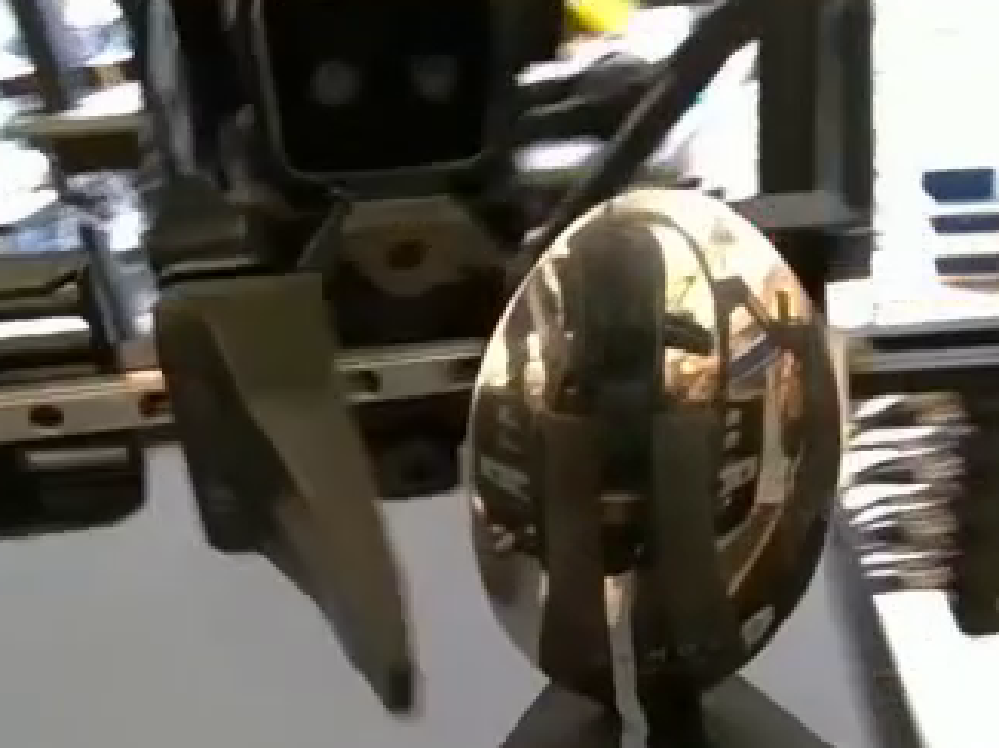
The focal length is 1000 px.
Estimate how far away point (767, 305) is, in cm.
9.3
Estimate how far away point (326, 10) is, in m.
0.177
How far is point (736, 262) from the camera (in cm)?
9.3
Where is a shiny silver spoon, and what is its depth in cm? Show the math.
Pixel: (657, 415)
Edge pixels: (637, 697), (669, 192)
Size in pixels = √((669 − 637)² + (697 − 192)²) = 506 px
Actual size ≈ 4.8 cm
Distance from the camera = focal length × actual size ÷ size in pixels = 1000 × 4.8 ÷ 506 = 9.5 cm
